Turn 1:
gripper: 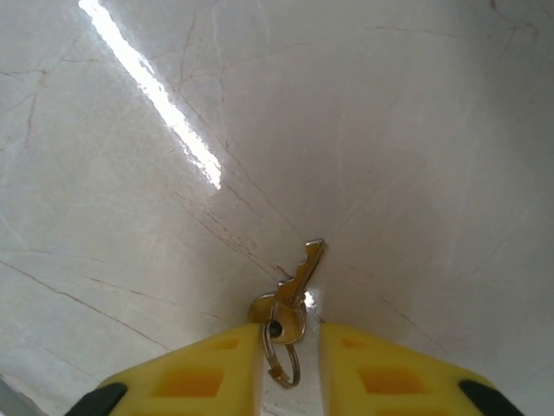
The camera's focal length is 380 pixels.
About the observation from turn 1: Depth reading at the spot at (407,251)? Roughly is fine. 3 inches
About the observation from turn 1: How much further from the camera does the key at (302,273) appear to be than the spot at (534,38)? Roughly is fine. 1 inch
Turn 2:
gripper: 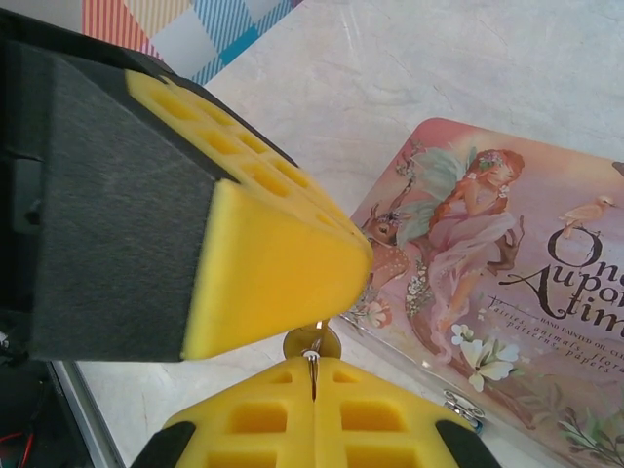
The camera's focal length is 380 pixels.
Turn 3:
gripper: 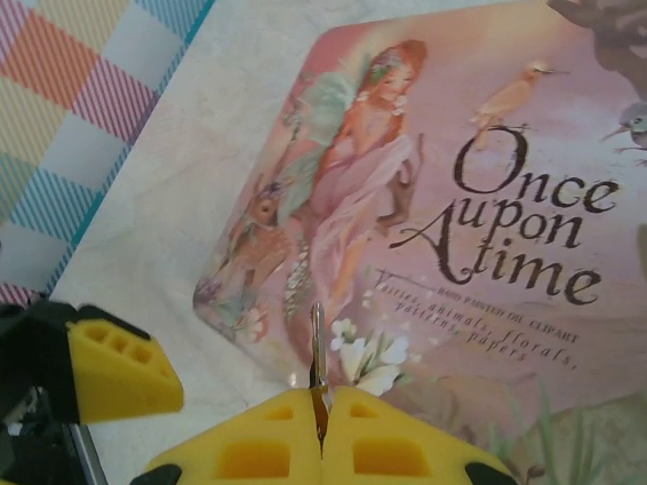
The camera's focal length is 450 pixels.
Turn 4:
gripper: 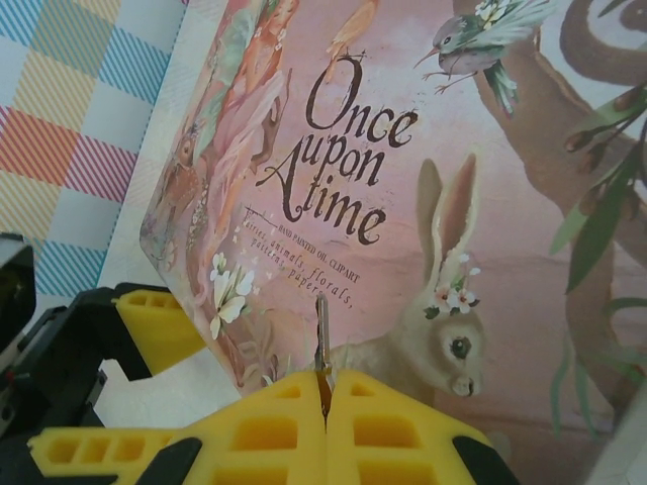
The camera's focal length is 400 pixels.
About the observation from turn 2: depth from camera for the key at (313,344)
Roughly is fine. 4 inches
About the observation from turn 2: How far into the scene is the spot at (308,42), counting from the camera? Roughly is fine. 23 inches
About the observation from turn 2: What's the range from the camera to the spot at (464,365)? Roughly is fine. 8 inches
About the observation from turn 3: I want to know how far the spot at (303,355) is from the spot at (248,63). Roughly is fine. 15 inches
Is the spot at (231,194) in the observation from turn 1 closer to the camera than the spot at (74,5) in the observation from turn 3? Yes
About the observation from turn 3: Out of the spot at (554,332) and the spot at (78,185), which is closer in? The spot at (554,332)
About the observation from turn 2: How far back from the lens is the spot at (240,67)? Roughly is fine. 23 inches
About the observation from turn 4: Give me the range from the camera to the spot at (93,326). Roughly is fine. 9 inches
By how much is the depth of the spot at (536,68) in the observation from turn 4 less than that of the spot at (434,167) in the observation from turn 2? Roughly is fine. 8 inches
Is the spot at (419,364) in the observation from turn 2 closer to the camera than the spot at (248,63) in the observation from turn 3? Yes
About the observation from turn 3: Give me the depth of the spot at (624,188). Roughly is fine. 5 inches
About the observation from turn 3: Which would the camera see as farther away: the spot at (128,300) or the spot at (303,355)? The spot at (128,300)
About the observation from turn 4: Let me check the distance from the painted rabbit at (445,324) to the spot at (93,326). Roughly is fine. 9 inches
